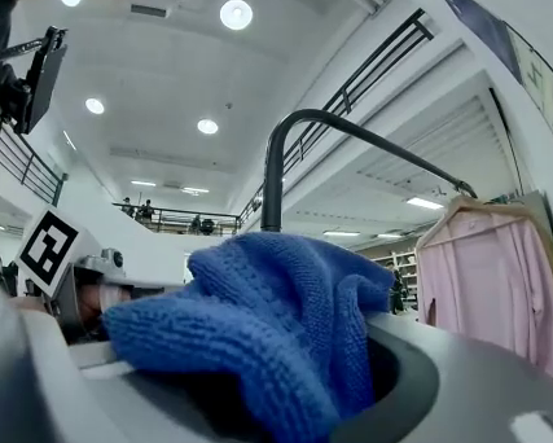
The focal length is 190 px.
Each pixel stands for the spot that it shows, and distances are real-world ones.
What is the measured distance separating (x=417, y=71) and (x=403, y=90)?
20.6cm

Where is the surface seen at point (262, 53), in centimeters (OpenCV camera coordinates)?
(-43.8, -319.6, 310.1)

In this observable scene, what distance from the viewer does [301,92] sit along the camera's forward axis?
3.411 meters

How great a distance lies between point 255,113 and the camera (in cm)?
449.3

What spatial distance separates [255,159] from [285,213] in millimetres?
2567

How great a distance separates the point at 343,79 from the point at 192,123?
155.49 inches

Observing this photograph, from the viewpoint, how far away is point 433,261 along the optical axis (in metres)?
0.593

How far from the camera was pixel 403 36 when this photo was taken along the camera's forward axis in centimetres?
129.6

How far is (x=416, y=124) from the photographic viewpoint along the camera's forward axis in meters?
1.222

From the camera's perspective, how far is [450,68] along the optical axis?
2.624 ft

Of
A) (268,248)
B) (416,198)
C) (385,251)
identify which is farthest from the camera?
(385,251)

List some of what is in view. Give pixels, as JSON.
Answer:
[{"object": "bunched blue knitted cloth", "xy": [260, 324]}]

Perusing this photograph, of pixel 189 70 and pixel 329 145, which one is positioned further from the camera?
pixel 189 70

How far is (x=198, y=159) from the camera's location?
6063 millimetres

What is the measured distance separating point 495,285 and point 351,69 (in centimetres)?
299.7

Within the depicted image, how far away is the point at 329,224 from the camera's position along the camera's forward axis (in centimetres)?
423.8

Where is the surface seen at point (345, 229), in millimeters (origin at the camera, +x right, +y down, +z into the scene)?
(1670, 220, 4585)

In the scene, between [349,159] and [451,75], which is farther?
[349,159]
